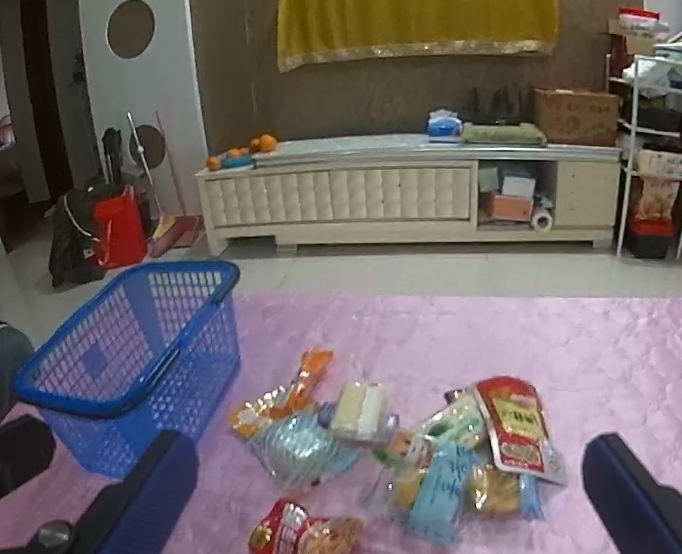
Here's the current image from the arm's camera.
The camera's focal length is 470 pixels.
Which sits further from the lens, the point at (x=595, y=370) or the point at (x=352, y=544)?
1. the point at (x=352, y=544) 2. the point at (x=595, y=370)
Answer: 2. the point at (x=595, y=370)
Which is closest to the camera between the point at (x=161, y=147) and the point at (x=59, y=26)?
1. the point at (x=59, y=26) 2. the point at (x=161, y=147)
Answer: 2. the point at (x=161, y=147)
The point at (x=666, y=48) is it farther from camera than the point at (x=262, y=28)?
1. Yes 2. No
Answer: 2. No
Compute the norm of the vector from the point at (x=352, y=544) to the point at (x=262, y=28).
1. 3.87m 2. 1.09m 3. 2.06m 4. 0.58m
Answer: 3. 2.06m
what is distance between the point at (x=161, y=147) and the point at (x=666, y=48)
1. 4.24m 2. 2.29m 3. 7.84m 4. 1.24m
Answer: 2. 2.29m
Work out how far the point at (x=288, y=507) is from the camera's viewpoint.
1. 0.67m 2. 0.35m 3. 0.19m 4. 0.10m
Answer: 2. 0.35m
Measure the point at (x=595, y=370) to the point at (x=288, y=507), straight line.
1. 0.55m 2. 0.25m 3. 0.37m
Answer: 3. 0.37m
